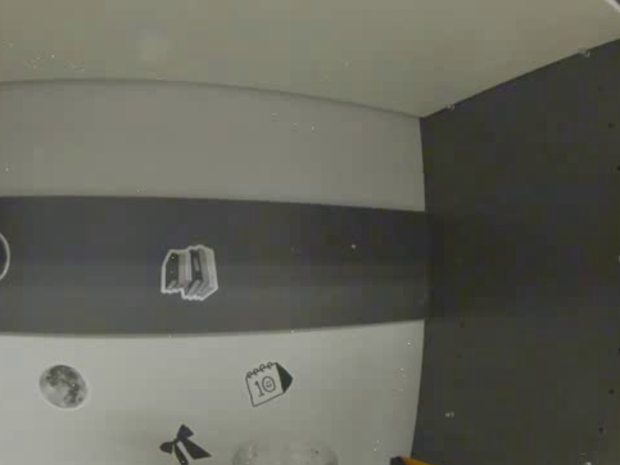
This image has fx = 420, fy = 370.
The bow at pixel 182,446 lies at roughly 0.290 metres from the camera.
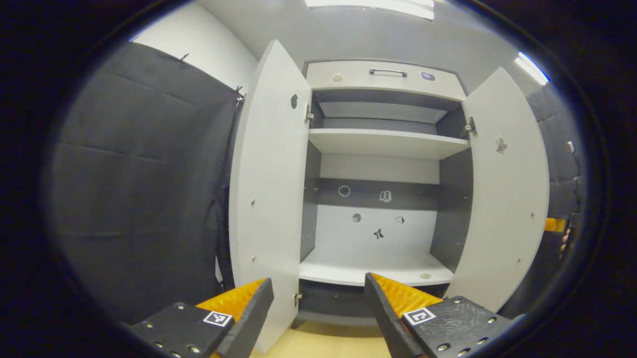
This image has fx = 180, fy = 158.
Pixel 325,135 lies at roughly 0.524 metres from the camera.
